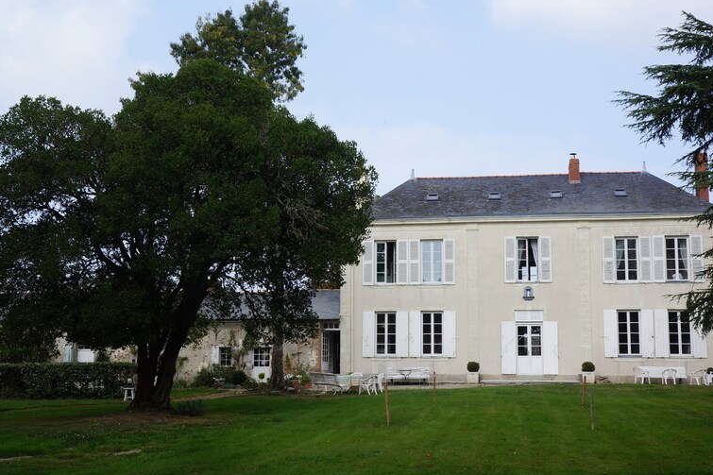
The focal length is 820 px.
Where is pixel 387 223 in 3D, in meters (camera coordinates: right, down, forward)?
(0.94, -0.43, 24.68)

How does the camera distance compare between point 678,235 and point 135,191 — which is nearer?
point 135,191

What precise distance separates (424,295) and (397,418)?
10.8m

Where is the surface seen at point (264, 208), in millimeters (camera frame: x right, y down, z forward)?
(-1566, -501, 14020)

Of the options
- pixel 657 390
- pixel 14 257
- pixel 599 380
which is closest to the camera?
pixel 14 257

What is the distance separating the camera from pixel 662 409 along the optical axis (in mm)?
14789

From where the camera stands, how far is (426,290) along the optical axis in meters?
24.3

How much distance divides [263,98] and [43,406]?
891cm

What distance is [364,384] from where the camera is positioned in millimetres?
20816

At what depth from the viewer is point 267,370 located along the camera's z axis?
1011 inches

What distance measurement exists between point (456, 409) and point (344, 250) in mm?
3575

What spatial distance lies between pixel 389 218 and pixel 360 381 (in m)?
5.88

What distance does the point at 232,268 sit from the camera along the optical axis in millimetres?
15219

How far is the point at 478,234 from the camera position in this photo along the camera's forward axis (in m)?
24.2

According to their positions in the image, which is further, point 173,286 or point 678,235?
point 678,235

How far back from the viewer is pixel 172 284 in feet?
48.5

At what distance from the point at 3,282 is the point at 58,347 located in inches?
562

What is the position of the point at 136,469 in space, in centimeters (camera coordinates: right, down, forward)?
(-235, 248, 877)

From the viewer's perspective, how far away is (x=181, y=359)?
2616 cm

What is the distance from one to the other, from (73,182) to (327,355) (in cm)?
1390

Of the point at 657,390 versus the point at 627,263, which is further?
the point at 627,263

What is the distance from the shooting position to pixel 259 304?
1710 centimetres

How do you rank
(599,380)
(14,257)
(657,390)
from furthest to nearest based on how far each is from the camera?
(599,380) → (657,390) → (14,257)
